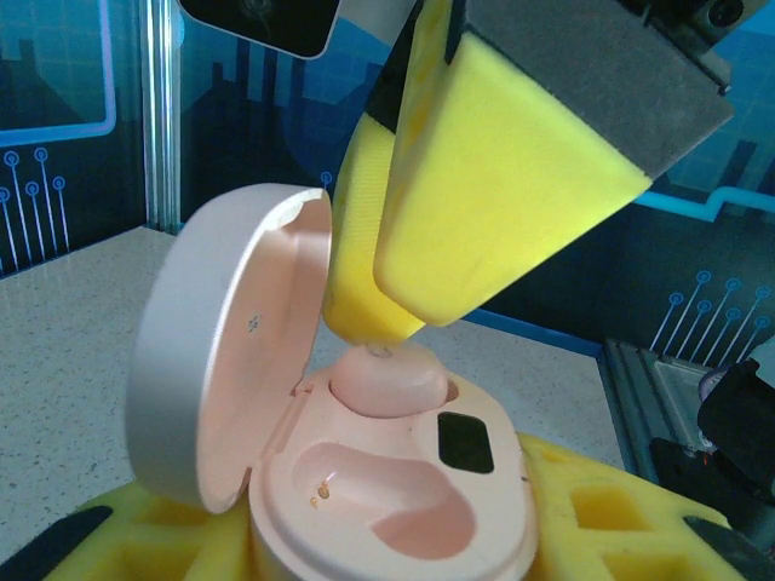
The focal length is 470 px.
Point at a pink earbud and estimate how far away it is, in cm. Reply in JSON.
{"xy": [390, 383], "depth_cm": 8.3}
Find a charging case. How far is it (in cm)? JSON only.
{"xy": [484, 515], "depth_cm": 5.9}
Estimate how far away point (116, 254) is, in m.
0.639
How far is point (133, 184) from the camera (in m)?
0.726
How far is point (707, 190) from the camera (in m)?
0.575
